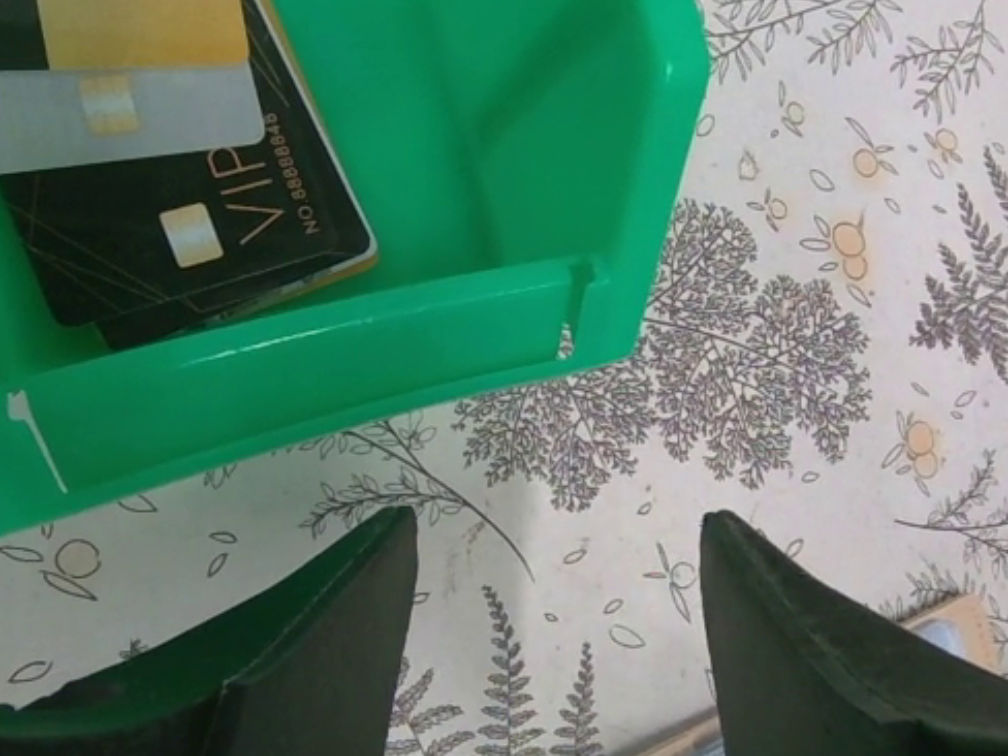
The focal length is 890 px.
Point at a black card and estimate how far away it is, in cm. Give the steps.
Location: (151, 230)
Edge pixels: (24, 240), (309, 109)
Size in pixels = sqrt((309 - 24)**2 + (240 - 109)**2) = 314 px
Actual size ~ 5.8 cm
Distance = focal length * actual size / size in pixels = 890 * 5.8 / 314 = 16.4 cm
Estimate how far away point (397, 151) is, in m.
0.194
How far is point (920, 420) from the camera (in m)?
0.253
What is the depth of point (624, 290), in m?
0.165
